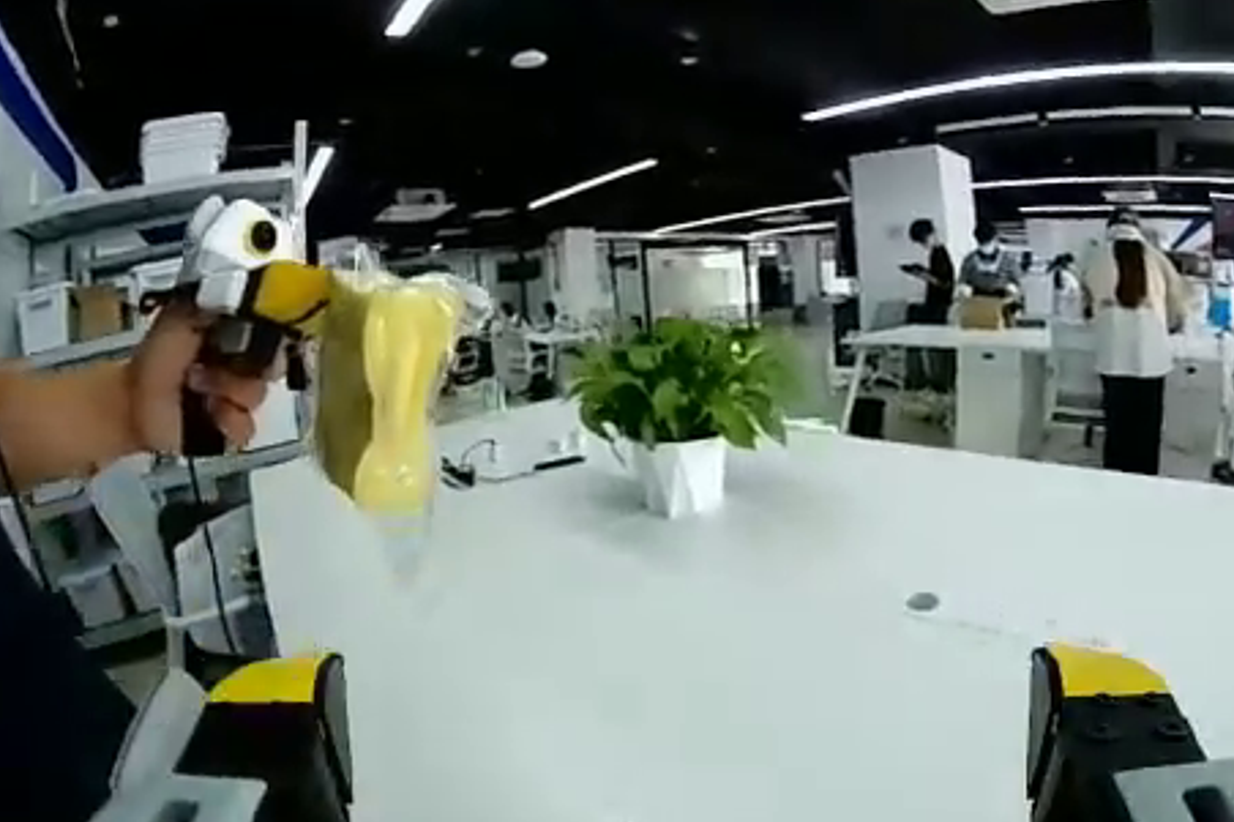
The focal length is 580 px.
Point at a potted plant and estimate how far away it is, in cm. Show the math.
Pixel: (689, 389)
Endpoints: (631, 444), (767, 338)
Size in pixels = sqrt((767 - 631)^2 + (444 - 338)^2) = 172 px
True size: about 26.7 cm
Distance = focal length * true size / size in pixels = 580 * 26.7 / 172 = 90.0 cm
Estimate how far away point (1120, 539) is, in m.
0.625
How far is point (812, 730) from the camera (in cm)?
41.7
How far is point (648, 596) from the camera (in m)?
0.670
